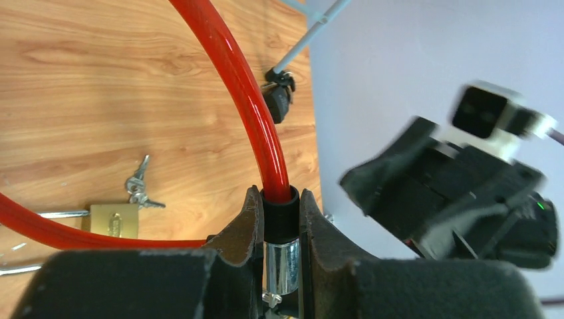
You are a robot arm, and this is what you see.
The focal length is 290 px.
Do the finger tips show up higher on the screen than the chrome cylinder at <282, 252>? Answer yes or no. yes
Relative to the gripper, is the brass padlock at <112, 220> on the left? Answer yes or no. yes
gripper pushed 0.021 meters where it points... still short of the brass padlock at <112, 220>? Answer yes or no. yes
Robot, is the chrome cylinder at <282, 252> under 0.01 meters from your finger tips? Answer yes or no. no
